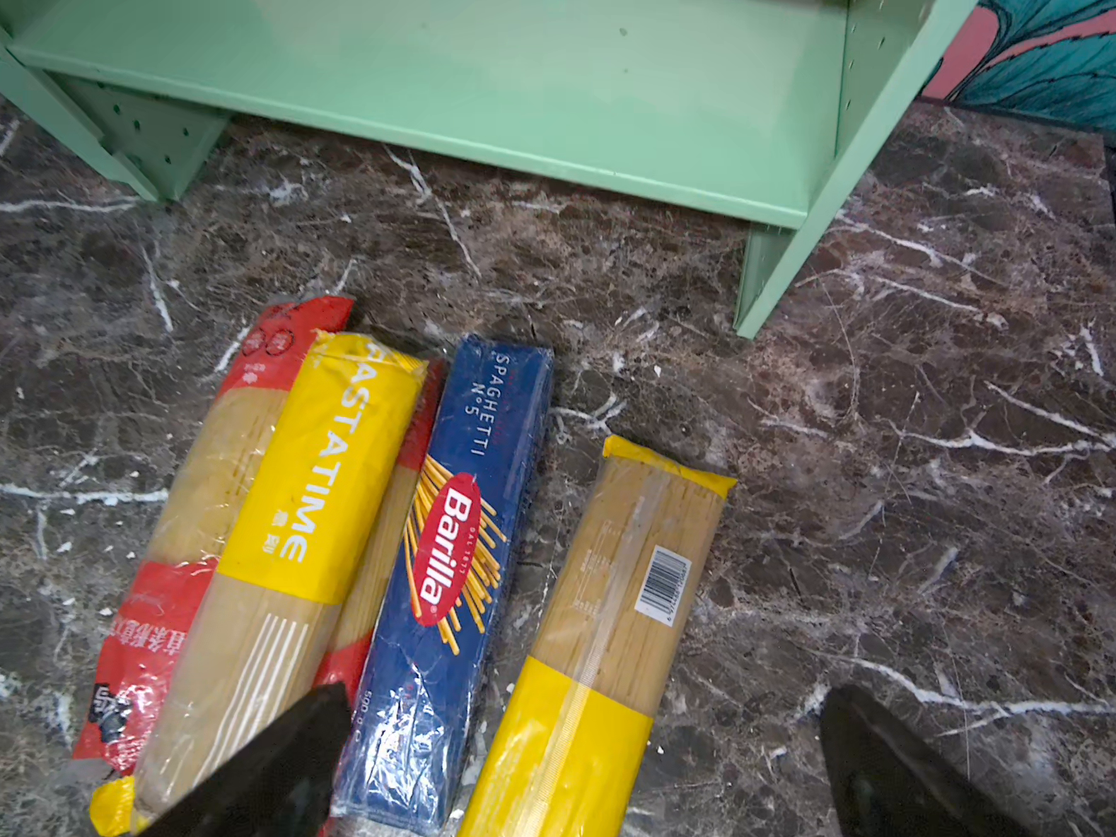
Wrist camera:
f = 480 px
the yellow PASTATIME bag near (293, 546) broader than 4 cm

yes

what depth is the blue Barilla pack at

24.3 cm, roughly.

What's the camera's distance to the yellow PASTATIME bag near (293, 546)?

It's 25.3 cm away.

